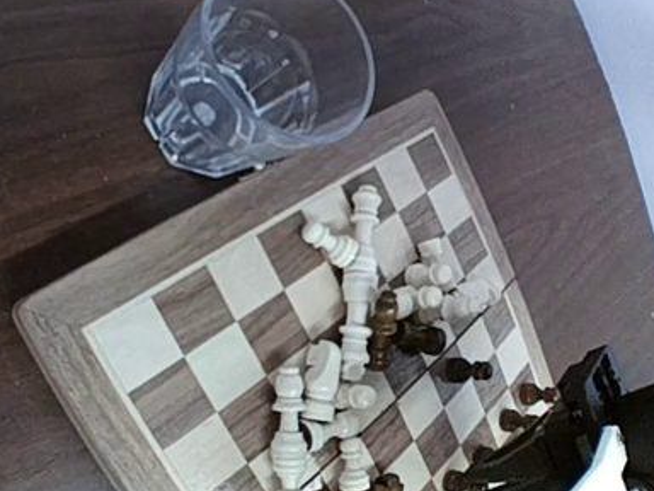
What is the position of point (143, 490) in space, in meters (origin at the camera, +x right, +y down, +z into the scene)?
(-0.076, 0.104, 0.220)

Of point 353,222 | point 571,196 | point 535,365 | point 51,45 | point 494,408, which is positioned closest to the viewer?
point 51,45

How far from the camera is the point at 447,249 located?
13.92 inches

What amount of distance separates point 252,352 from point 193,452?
2.14 inches

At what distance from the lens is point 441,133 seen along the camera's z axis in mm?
370

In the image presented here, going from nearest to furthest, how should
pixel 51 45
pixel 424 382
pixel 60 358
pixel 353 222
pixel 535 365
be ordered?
pixel 60 358
pixel 51 45
pixel 353 222
pixel 424 382
pixel 535 365

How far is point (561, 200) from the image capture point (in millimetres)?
503

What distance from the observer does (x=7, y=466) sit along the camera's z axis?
0.683 feet

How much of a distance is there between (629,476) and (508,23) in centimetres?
41.9

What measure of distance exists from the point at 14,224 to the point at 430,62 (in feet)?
1.034

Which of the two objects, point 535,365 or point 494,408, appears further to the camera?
point 535,365

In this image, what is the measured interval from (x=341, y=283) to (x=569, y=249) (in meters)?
0.296

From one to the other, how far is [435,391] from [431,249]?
0.083 metres

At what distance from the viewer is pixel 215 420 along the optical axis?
0.245 meters

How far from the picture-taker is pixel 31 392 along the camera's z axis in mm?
220

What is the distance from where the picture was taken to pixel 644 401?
24.3 centimetres

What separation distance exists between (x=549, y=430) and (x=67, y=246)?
0.242 metres

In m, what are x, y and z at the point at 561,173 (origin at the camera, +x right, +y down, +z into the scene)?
(0.222, -0.067, 0.512)

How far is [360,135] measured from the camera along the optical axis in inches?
12.79

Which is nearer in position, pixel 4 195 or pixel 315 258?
pixel 4 195

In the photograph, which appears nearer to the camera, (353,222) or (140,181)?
(140,181)

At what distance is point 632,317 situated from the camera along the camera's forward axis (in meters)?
0.573

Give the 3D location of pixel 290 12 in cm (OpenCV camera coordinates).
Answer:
(-1.6, -10.8, 25.2)
